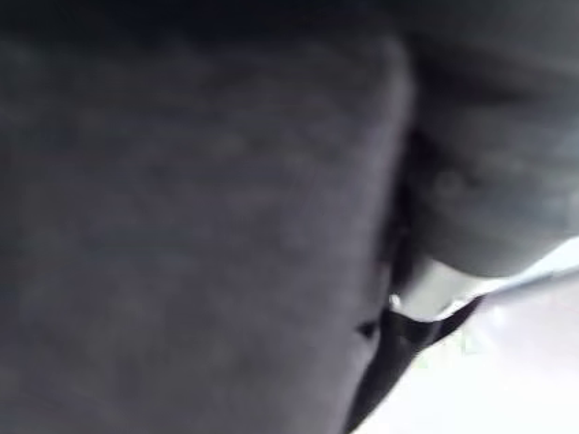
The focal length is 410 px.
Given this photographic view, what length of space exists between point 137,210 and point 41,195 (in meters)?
0.01

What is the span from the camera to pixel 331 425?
7.5 cm

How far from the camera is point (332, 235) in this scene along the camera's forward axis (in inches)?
2.57

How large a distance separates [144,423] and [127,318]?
0.01 meters

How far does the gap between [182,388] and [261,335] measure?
0.01 metres

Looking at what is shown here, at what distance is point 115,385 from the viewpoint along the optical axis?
5.1cm

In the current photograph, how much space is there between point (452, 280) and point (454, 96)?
0.04 meters

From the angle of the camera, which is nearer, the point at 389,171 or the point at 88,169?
the point at 88,169

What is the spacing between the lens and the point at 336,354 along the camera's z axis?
2.84 inches

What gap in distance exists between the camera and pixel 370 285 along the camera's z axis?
0.08 meters

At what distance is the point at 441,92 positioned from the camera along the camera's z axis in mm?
63

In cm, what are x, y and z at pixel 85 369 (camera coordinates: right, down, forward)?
(-2.4, 1.8, 4.9)

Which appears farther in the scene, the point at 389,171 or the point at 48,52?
the point at 389,171

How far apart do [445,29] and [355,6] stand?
0.043 feet

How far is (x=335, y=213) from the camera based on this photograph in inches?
2.53

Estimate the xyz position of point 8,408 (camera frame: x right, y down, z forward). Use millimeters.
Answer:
(-31, 21, 47)

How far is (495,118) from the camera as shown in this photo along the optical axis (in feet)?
0.20

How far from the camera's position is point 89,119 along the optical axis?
48 millimetres

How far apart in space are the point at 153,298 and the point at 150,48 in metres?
0.03

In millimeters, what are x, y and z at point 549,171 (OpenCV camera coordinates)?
(41, -7, 65)
